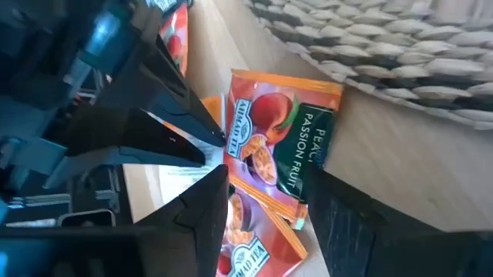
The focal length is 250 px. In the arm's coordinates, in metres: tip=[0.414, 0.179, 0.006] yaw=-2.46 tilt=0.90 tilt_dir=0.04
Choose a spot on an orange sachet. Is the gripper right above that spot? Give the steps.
Orange sachet: at (281, 146)
Going straight down, the gripper lands at: (284, 180)
Gap right in the picture ≈ -0.001 m
Gap up in the picture ≈ 0.016 m
Picture right, in the arm's axes = (cos(yaw), sin(yaw)) = (cos(-2.46), sin(-2.46)) = (-0.777, -0.630)
Picture up, in the arm's axes = (-sin(yaw), cos(yaw)) = (0.630, -0.777)
Move = gap right * picture right + gap up * picture up = -0.001 * (-0.777, -0.630) + 0.016 * (0.630, -0.777) = (0.011, -0.012) m
Goal = tip + move = (0.414, 0.179) + (0.011, -0.012) = (0.425, 0.167) m
Length of the move = sqrt(0.011^2 + (-0.012)^2) = 0.016 m
Lined up (within 0.02 m)? 0.016 < 0.02, so yes
